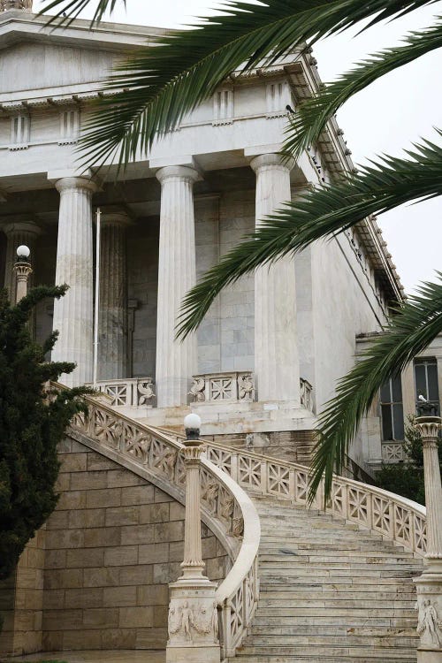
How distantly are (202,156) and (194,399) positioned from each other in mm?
8379

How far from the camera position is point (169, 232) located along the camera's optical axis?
35.1 m

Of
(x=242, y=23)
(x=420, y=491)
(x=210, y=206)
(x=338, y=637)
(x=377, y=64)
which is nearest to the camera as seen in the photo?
(x=242, y=23)

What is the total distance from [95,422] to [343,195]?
15561 mm

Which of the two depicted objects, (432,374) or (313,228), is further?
(432,374)

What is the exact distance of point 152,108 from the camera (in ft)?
26.5

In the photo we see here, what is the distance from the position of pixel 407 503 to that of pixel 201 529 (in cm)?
457

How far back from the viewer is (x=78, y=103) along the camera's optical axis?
36.8m

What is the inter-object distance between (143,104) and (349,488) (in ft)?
57.3

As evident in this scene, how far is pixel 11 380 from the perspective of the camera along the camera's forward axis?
19.2m

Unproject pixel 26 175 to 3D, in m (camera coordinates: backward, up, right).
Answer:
(-37.56, 5.51, -6.89)

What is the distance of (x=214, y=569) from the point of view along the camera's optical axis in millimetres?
21484

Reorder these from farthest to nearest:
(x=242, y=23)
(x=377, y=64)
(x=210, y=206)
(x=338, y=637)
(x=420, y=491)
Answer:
(x=210, y=206), (x=420, y=491), (x=338, y=637), (x=377, y=64), (x=242, y=23)

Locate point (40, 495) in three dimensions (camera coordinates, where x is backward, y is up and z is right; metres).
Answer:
(-19.05, -2.94, -3.24)

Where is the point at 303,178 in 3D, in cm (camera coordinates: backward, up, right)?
(-3719, 537, 289)

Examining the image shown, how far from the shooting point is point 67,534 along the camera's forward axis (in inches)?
942

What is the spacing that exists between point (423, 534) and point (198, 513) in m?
7.25

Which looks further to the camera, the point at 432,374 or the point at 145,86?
the point at 432,374

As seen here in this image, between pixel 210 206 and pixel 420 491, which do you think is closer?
pixel 420 491

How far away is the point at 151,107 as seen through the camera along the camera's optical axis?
8102 millimetres

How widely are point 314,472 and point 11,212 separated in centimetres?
3196

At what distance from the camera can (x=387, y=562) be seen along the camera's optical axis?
21.0m

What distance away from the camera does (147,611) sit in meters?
22.7
